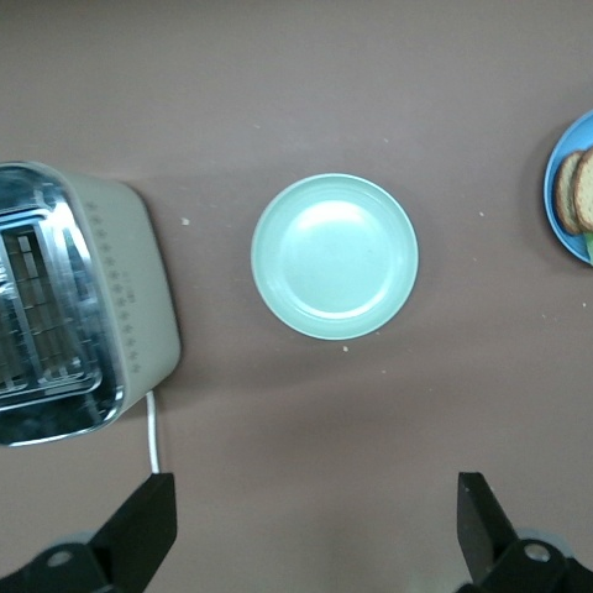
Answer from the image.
[request] What move in the plane at right angles to the fingers makes the tool tip face the toaster head-on?
[reply] Left 9.8 in, up 0.6 in.
[request] Along the approach axis only, how far from the fingertips to the toaster?
[reply] Approximately 10.6 in.
